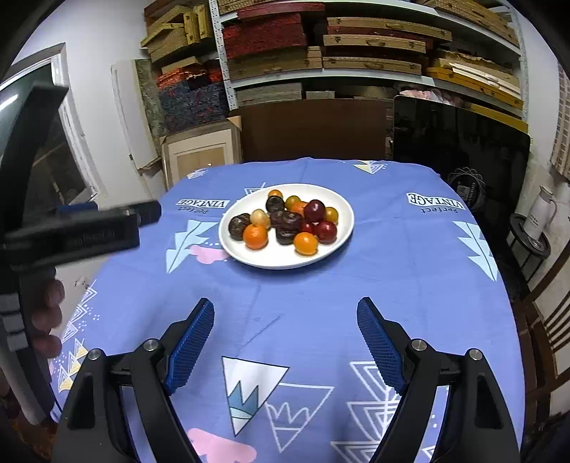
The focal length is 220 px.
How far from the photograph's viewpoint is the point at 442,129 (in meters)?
0.79

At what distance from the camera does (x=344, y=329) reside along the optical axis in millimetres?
266

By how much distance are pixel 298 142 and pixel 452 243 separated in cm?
102.2

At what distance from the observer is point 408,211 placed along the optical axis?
0.41m

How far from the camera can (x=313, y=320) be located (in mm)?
283

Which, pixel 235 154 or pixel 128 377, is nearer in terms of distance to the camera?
pixel 128 377

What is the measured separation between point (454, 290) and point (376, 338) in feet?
0.93

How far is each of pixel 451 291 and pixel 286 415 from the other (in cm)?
29.2

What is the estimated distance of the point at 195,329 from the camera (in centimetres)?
9.0

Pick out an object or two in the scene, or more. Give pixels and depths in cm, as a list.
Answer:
- red fruit (326, 232): 36.2 cm

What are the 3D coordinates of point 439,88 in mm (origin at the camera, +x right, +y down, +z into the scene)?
(841, -847, 750)

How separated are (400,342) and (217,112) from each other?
4.985ft

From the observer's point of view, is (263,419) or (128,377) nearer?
(128,377)

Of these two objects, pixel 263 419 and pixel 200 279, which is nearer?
pixel 263 419

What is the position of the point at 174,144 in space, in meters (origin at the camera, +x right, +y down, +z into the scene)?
(-0.766, -0.677, 1.255)

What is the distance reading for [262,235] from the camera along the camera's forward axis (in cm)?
37.8

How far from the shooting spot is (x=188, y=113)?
122.5 cm

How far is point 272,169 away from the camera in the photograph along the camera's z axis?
0.65 meters
